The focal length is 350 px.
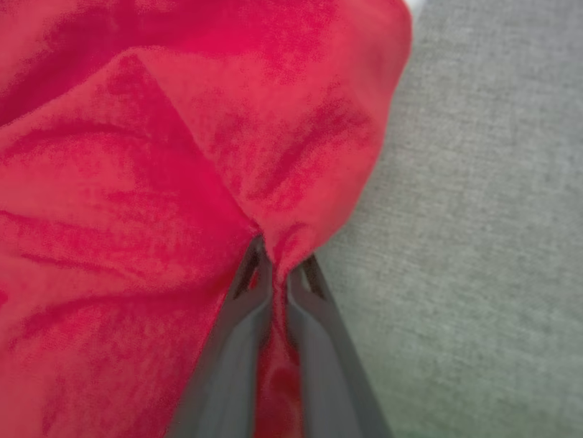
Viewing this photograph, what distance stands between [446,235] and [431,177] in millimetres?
17

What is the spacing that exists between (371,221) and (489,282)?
1.35 inches

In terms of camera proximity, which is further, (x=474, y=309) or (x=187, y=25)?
(x=187, y=25)

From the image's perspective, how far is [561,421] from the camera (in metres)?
0.08

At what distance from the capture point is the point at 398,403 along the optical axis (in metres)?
0.09

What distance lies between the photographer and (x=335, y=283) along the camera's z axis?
0.10 metres

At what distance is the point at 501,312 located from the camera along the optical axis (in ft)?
0.30

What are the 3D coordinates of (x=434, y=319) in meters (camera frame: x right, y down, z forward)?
(0.038, 0.026, 0.092)

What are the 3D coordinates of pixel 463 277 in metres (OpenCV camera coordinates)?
(0.046, 0.016, 0.093)

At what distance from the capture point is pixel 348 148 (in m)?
0.10

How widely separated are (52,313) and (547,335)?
0.14m

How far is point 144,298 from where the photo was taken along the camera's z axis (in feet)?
0.34

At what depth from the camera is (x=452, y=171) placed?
0.10 meters

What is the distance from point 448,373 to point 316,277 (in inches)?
1.66

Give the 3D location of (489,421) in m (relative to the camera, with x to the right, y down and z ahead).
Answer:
(0.050, 0.051, 0.086)

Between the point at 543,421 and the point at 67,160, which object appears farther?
the point at 67,160

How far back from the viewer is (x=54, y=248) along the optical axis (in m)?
0.11

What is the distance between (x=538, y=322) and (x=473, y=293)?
0.02 metres

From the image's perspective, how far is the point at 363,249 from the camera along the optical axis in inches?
3.85

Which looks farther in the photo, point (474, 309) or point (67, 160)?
point (67, 160)

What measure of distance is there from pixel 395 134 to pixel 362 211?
0.083ft
